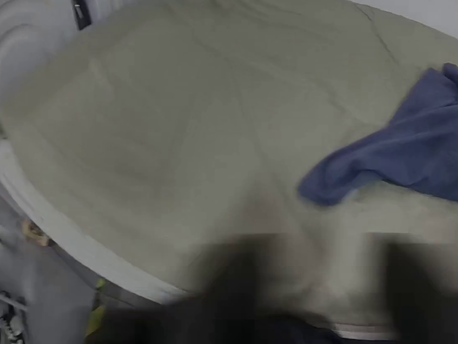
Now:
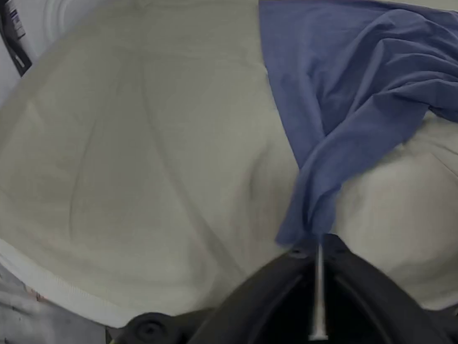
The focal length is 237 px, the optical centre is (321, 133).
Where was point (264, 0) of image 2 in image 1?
[344, 43]
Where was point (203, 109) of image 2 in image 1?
[299, 136]
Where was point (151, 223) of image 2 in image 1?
[247, 226]
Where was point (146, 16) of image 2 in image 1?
[228, 19]
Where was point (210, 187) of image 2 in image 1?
[306, 206]
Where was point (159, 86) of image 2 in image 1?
[254, 100]
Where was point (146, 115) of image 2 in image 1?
[242, 125]
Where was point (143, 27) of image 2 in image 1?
[228, 31]
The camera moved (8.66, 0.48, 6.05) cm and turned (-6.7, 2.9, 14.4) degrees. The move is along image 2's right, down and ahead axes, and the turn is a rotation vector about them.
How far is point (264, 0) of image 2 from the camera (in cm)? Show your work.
Same point in image 1: (344, 43)
Lens distortion: too large to triangulate
Depth: about 46.5 cm
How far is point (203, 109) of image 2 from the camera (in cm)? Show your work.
Same point in image 1: (299, 136)
Lens distortion: too large to triangulate
Depth: about 24.5 cm
